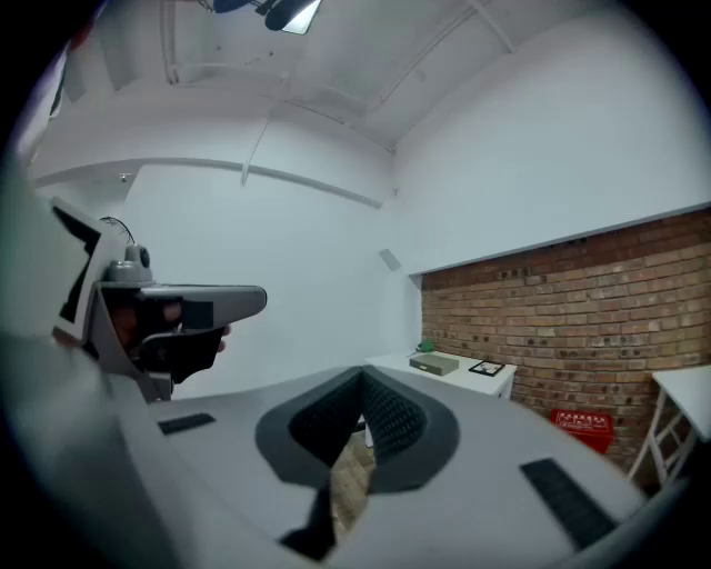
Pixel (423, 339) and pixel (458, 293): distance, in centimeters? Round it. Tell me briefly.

From pixel (423, 339) to pixel (458, 293) it is 51 centimeters.

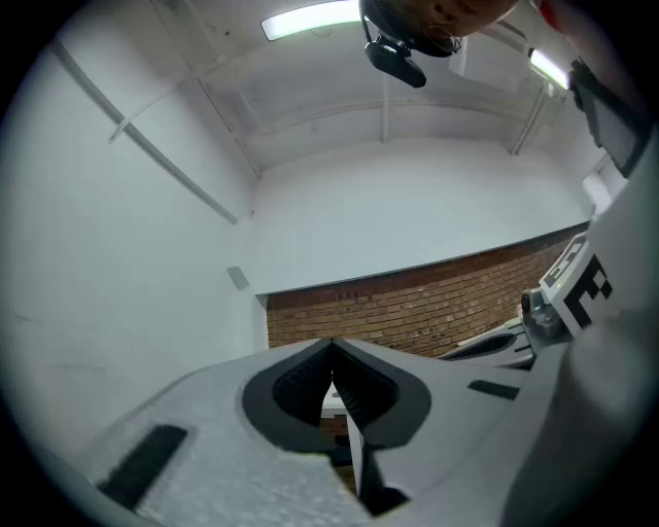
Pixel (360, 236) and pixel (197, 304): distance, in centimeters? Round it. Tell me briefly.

From pixel (360, 236) to pixel (197, 304) it is 133 centimeters.

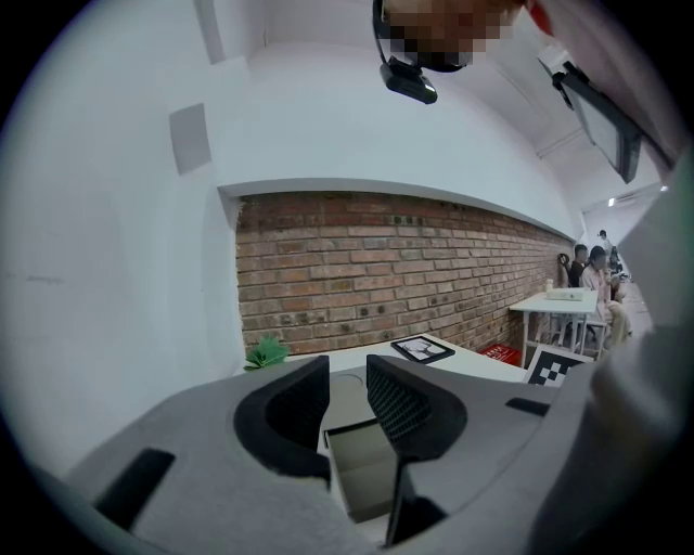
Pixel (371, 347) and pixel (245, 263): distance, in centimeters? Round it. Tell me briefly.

From pixel (371, 347) to pixel (245, 263) it is 62 centimeters.

